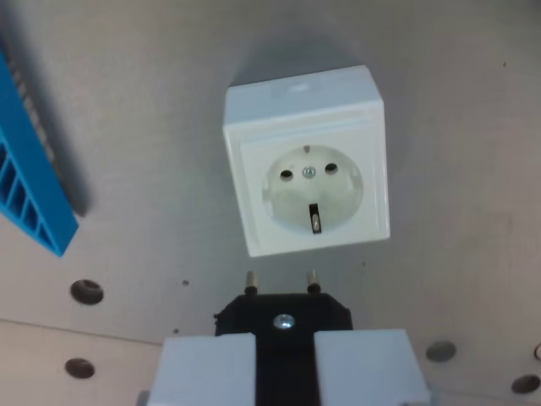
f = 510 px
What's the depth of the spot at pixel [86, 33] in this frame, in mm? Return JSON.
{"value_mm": 221}
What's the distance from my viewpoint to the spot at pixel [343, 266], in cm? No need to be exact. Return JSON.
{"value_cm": 28}
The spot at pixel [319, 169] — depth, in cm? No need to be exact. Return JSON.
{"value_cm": 22}
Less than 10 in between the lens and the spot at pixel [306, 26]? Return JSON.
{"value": true}
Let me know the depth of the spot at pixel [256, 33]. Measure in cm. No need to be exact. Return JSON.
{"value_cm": 22}
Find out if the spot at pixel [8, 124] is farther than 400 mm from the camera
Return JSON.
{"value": false}
